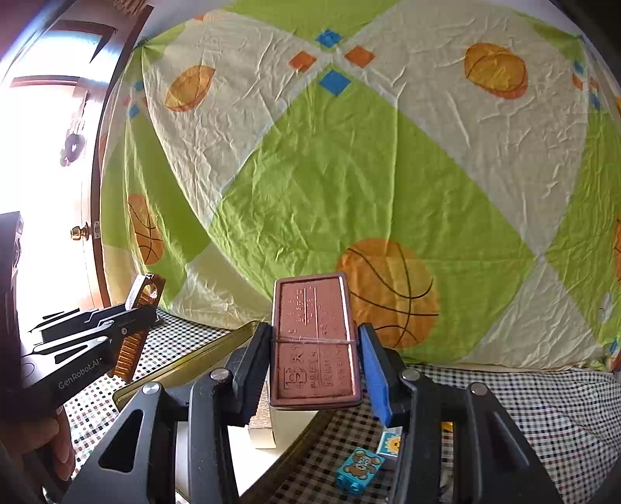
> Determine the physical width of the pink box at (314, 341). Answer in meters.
0.041 meters
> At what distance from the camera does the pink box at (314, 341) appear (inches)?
4.3 inches
